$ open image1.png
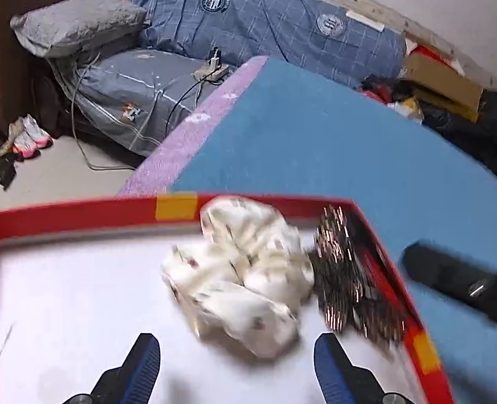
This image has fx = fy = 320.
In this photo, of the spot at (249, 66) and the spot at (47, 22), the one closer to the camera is the spot at (249, 66).
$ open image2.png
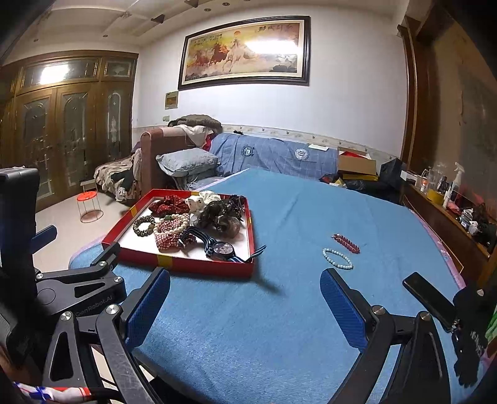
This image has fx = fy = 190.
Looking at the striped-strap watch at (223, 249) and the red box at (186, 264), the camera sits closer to the red box.
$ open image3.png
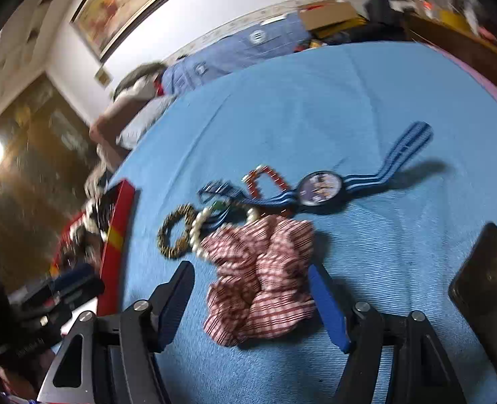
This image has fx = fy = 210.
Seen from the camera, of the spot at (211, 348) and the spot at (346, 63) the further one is the spot at (346, 63).
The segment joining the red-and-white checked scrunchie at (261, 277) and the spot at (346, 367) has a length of 8.8cm.
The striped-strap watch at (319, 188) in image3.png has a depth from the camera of 16.2cm.
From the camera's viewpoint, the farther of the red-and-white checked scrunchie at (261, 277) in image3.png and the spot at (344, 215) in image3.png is the spot at (344, 215) in image3.png.
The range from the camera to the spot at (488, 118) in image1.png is 115.4cm.
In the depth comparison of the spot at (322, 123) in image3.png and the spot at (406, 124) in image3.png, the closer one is the spot at (406, 124) in image3.png.
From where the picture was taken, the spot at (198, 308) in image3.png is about 15.1cm away.
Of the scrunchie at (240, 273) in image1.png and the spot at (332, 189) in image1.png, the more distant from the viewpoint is the spot at (332, 189) in image1.png.
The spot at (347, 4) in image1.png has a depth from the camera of 138.9cm.
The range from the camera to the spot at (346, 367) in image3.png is 4.2cm.
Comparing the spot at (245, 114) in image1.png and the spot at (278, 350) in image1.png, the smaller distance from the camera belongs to the spot at (278, 350) in image1.png.
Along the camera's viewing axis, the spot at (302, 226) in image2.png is 43.1cm out.
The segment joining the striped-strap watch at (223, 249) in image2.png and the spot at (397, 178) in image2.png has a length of 164.1cm.
